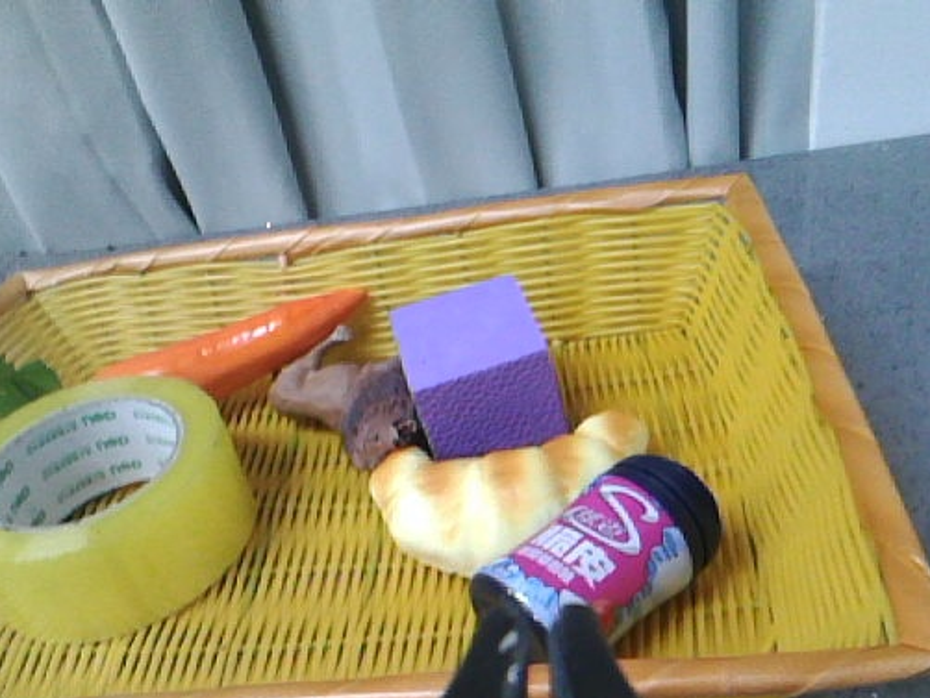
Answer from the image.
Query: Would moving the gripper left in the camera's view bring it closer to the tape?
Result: Yes.
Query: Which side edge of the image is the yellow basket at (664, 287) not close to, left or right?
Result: Left.
